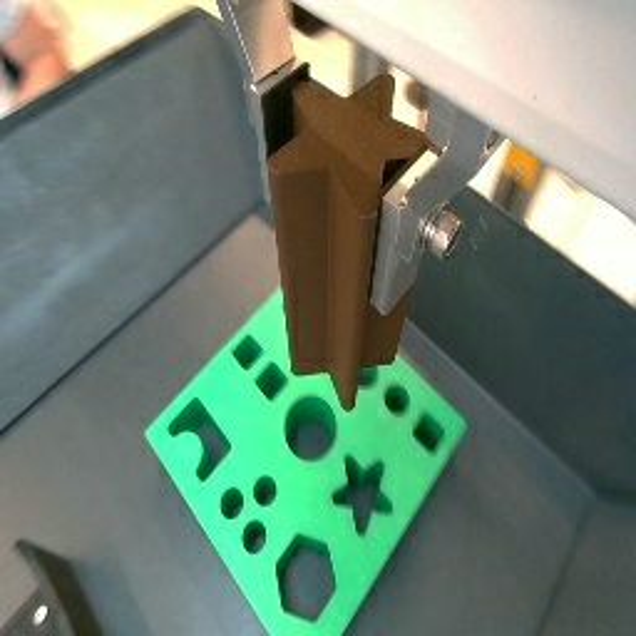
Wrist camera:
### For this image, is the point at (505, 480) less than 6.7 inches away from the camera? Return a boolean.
False

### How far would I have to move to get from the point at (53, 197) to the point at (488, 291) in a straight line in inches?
20 inches

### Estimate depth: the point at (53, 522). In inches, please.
16 inches

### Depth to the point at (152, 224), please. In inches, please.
21 inches

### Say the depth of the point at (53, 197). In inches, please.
18 inches

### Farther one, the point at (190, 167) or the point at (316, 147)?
The point at (190, 167)

